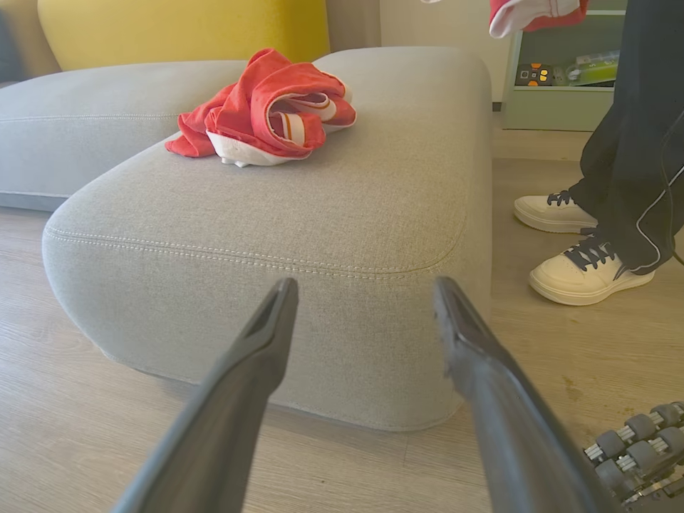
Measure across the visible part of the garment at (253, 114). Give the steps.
Actual span ≈ 11.2 cm
Endpoints: (230, 85), (290, 159)
Span in the image = √((290 - 230)² + (159 - 85)²) = 95 px
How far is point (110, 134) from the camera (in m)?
0.785
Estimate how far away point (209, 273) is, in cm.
34.2
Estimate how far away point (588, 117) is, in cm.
128.4
